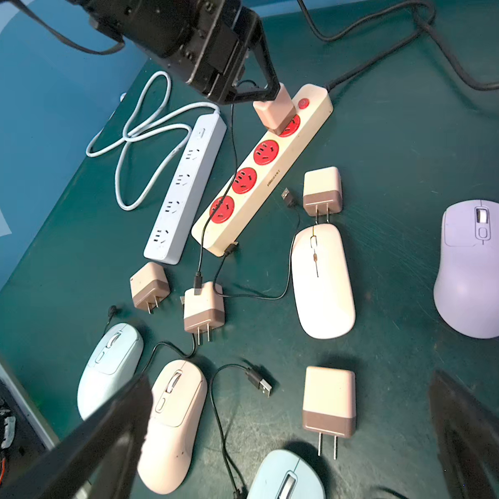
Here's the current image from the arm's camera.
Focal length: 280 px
Prompt: Suppose wrapping paper unrolled sideways across the frame reached the lavender mouse at x=482, y=267 first and the pink adapter second. Which edge, left or right, did it start at?
[A] right
[B] left
Response: [A]

Prompt: Measuring horizontal pixel position from the image's left edge, is the lavender mouse at x=482, y=267 farther from that edge than the pink adapter?
[A] yes
[B] no
Response: [A]

Prompt: If the pink adapter were perfectly sharp in this shot, would any blur on the lavender mouse at x=482, y=267 come from it being in front of the focus or behind the focus?
[A] behind the focus
[B] in front of the focus
Response: [B]

